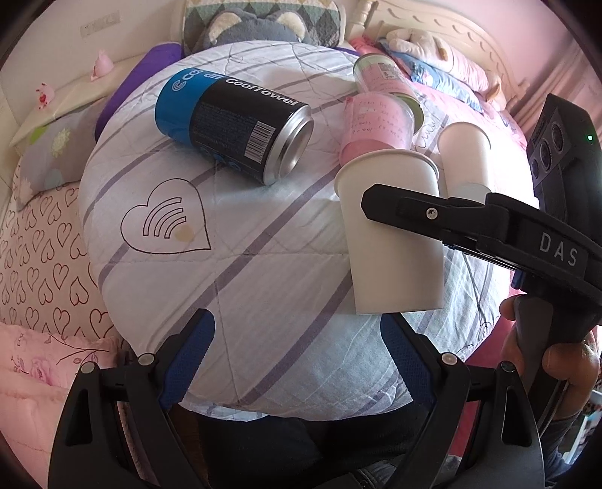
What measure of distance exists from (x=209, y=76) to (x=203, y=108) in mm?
32

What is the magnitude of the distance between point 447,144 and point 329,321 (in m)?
0.229

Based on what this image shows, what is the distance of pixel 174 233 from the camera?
0.455ft

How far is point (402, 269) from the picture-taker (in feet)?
0.352

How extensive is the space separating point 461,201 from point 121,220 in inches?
8.08

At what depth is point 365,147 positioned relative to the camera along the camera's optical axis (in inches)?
5.85

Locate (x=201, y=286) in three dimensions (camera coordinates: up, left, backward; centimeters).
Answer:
(-2.3, 5.7, -13.0)

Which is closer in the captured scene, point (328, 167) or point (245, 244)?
point (245, 244)

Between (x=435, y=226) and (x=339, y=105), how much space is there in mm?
225

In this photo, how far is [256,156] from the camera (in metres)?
0.132

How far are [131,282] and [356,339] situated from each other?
0.495 feet

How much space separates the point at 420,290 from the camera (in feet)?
0.345

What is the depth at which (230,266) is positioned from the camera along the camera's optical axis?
138mm

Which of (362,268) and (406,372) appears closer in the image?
(406,372)

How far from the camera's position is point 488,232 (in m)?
0.058

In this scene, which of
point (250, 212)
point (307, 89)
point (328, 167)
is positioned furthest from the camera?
point (307, 89)

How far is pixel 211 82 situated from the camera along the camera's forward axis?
0.123m

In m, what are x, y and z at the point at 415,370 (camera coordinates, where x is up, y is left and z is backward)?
(-0.047, -0.046, -0.071)

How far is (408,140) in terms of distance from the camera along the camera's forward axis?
0.527ft

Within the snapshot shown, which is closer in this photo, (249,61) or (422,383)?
(422,383)

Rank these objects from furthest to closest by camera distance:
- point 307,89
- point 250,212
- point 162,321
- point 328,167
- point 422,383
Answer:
point 307,89 → point 328,167 → point 250,212 → point 162,321 → point 422,383

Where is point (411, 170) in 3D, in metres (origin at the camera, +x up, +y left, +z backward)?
(0.043, -0.063, -0.111)

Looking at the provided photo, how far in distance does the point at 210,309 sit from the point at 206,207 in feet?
0.227
